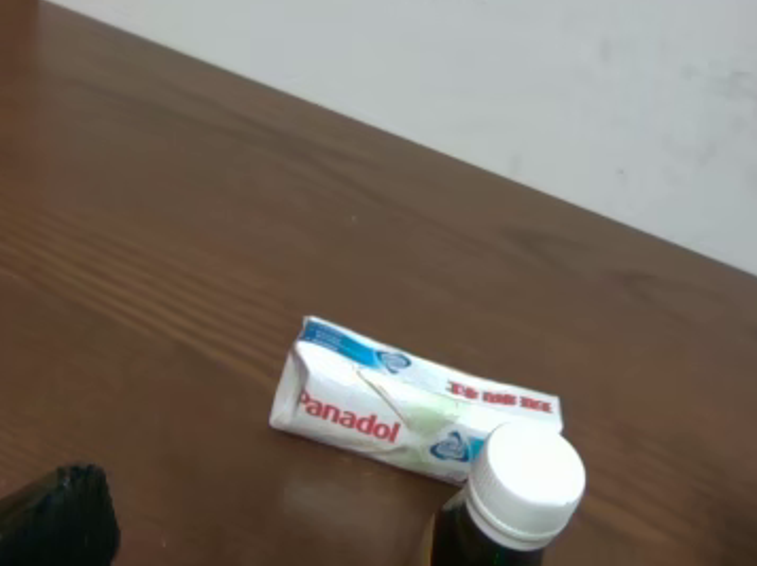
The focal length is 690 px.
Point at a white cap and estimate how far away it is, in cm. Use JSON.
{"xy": [526, 482], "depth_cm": 18.3}
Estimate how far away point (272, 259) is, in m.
0.429
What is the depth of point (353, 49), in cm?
62.1
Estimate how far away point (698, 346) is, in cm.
48.4
